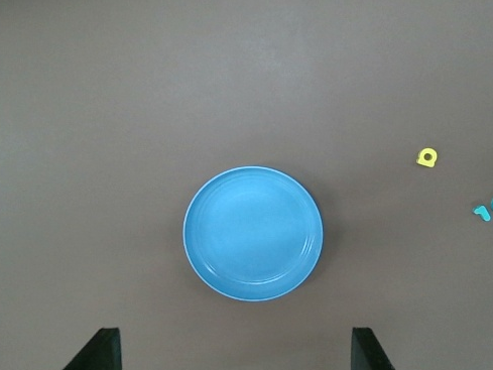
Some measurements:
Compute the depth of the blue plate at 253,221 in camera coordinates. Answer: Approx. 0.570 m
